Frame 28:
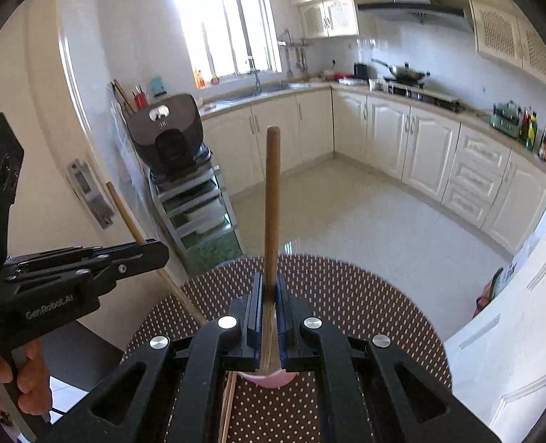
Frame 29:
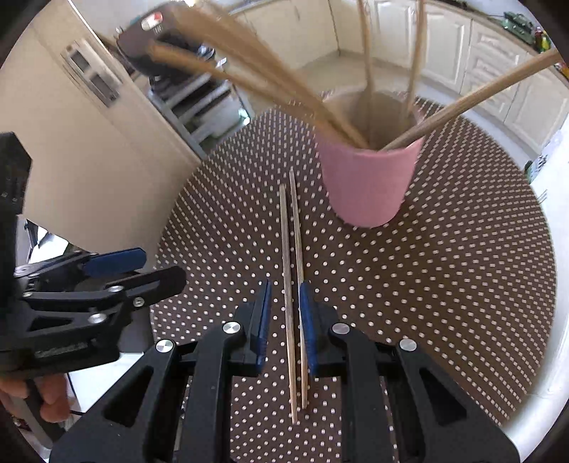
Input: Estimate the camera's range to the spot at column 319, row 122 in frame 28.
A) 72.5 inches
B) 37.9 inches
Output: A) 72.5 inches
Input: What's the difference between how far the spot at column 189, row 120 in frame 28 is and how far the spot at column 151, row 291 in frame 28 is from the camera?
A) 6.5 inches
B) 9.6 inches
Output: B) 9.6 inches
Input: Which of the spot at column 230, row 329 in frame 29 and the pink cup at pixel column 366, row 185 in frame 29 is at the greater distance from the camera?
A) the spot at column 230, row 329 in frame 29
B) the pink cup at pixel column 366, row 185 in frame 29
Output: B) the pink cup at pixel column 366, row 185 in frame 29
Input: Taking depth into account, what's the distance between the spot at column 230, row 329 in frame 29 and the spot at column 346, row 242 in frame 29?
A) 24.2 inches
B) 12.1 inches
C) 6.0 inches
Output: C) 6.0 inches
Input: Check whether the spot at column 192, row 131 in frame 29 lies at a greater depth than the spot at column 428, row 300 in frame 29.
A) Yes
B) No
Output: A) Yes
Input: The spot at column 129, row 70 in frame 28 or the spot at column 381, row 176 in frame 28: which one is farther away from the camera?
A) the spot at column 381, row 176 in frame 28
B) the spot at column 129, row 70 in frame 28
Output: A) the spot at column 381, row 176 in frame 28
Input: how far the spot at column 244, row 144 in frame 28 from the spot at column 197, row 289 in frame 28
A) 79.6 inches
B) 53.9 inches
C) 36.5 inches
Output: B) 53.9 inches
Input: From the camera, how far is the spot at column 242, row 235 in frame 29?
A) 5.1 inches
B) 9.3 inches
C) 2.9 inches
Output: B) 9.3 inches
